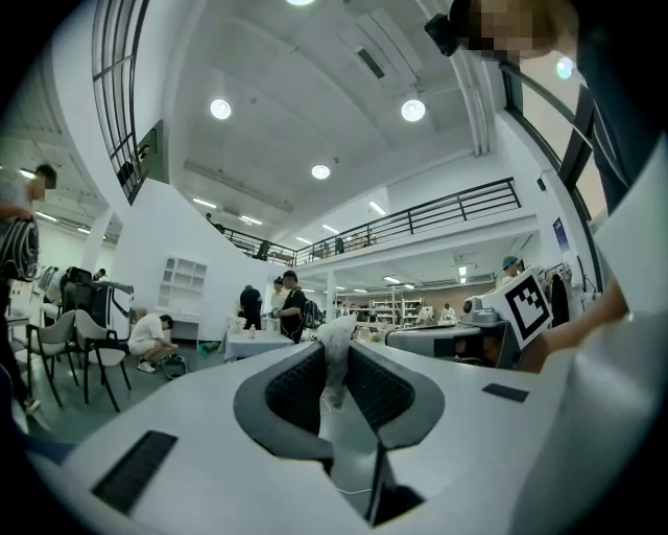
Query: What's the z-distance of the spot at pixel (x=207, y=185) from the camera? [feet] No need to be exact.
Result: 19 feet
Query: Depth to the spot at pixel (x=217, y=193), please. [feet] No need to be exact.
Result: 21 feet
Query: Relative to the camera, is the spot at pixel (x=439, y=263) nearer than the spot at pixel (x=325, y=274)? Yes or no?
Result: yes
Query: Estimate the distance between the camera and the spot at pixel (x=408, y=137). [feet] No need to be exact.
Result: 14 feet
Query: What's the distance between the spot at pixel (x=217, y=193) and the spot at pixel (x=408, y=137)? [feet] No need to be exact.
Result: 28 feet
